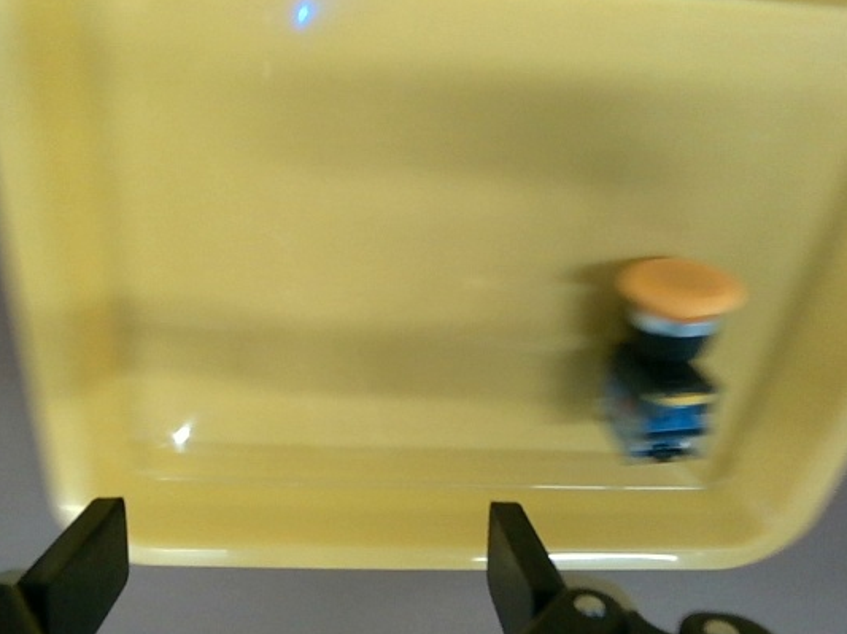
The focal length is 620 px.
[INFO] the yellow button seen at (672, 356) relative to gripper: Right by 12.9 cm, up by 2.9 cm, forward by 6.6 cm
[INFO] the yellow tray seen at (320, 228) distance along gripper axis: 7.6 cm
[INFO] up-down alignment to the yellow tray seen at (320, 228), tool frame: Up by 7.6 cm
